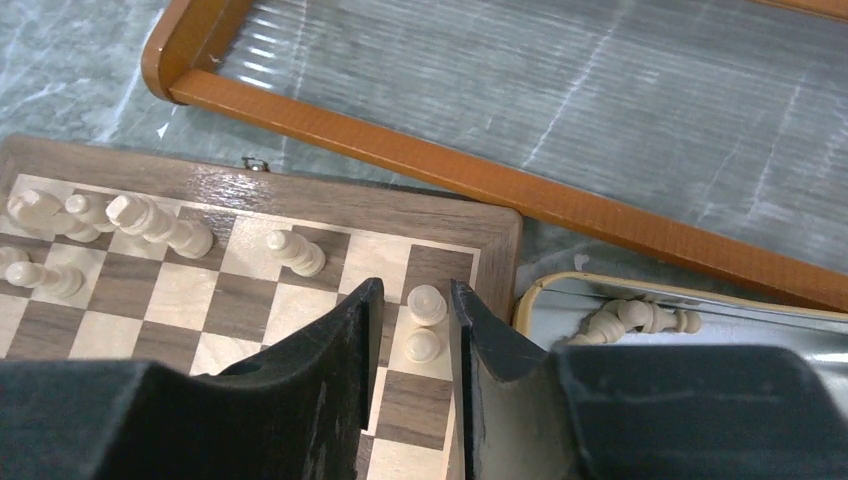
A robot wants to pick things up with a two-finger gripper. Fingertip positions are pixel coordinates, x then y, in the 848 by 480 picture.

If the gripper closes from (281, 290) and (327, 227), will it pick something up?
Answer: Yes

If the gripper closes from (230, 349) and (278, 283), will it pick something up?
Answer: No

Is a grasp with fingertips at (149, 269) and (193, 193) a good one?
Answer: Yes

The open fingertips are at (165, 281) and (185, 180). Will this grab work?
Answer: Yes

